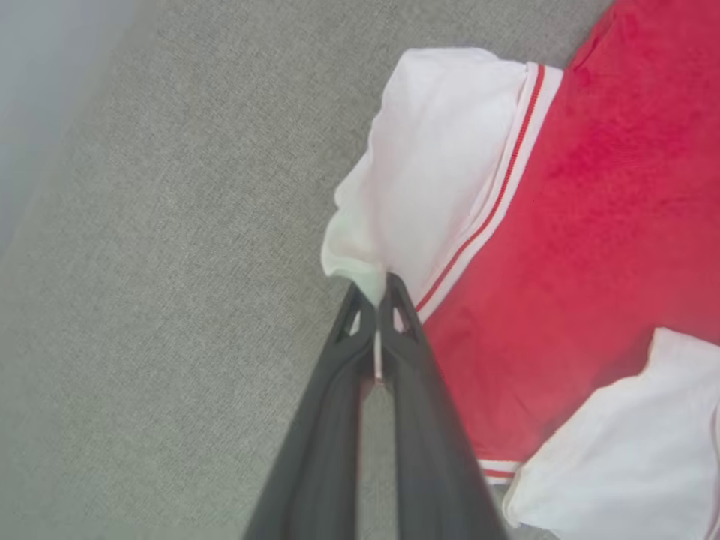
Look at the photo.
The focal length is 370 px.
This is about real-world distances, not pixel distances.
Question: Between the spot at pixel (496,37) and the spot at pixel (186,96), how far is it?
Answer: About 18.2cm.

Question: What's the z-distance of the spot at pixel (316,112) from the camera?
Answer: About 20.4cm.

Question: Does the camera see the spot at pixel (211,339) from a shorter distance than the spot at pixel (496,37)? Reply YES or NO.
Answer: NO.

Question: is the spot at pixel (327,319) closer than 9cm to the camera
Reply YES or NO.
Answer: NO.

